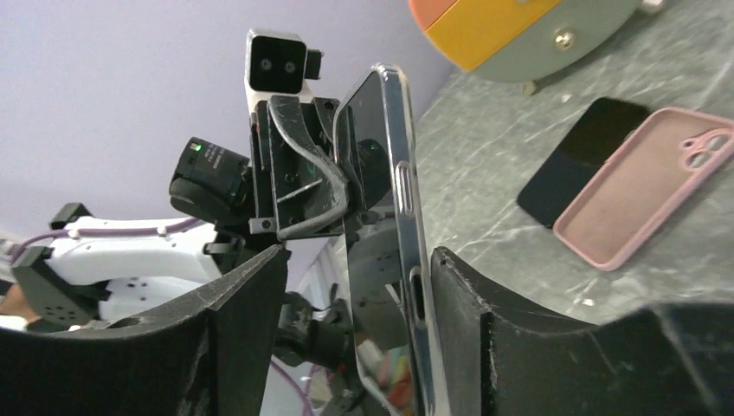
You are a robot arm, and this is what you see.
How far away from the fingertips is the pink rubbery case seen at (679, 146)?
0.323 m
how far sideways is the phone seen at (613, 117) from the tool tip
right 0.250 m
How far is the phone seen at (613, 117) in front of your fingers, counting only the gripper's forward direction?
0.234 m
